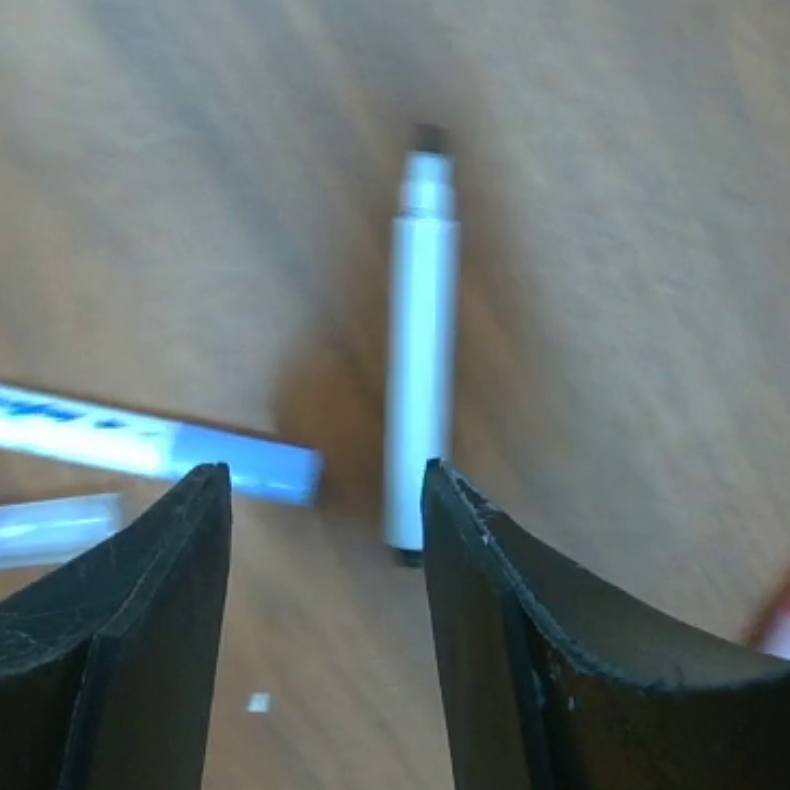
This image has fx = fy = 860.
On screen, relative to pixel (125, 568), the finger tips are higher.
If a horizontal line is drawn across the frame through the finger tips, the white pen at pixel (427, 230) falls above it.
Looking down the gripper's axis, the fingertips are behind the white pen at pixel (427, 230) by 44 mm.
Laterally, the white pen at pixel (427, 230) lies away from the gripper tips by 20 mm to the right.
